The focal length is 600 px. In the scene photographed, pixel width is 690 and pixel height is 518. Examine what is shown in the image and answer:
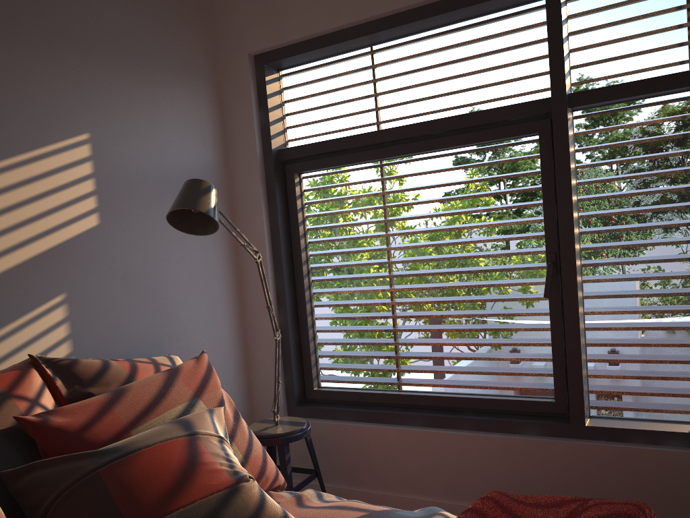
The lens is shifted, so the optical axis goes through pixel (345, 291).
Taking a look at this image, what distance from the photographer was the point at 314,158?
315 centimetres

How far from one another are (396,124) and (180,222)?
1219 mm

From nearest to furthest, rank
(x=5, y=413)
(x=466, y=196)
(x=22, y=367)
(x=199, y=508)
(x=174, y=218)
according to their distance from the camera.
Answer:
(x=199, y=508)
(x=5, y=413)
(x=22, y=367)
(x=174, y=218)
(x=466, y=196)

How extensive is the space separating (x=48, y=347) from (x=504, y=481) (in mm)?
1985

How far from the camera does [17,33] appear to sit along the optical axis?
86.9 inches

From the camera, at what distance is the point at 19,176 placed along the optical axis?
2196mm

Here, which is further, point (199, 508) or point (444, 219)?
point (444, 219)

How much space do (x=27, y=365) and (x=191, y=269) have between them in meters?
1.06

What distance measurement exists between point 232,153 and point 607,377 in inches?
85.0

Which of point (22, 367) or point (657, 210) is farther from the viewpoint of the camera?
point (657, 210)

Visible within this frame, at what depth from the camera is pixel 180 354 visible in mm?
2861

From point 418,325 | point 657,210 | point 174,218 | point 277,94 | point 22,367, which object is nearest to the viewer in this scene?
point 22,367

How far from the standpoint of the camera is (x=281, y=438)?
267 cm

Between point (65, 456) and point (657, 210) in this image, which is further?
point (657, 210)

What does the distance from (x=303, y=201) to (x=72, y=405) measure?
5.70 ft

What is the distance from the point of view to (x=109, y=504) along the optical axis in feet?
4.79

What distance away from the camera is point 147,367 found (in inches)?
90.8

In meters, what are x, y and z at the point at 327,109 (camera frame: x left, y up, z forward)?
(0.09, 0.95, 3.10)

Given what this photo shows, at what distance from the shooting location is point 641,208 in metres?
2.44

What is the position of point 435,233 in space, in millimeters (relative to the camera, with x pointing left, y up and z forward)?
(-438, 281, 2883)

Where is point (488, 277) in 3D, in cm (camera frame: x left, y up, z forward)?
(-67, 7, 278)

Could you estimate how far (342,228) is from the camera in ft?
10.3

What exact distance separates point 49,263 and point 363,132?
159cm
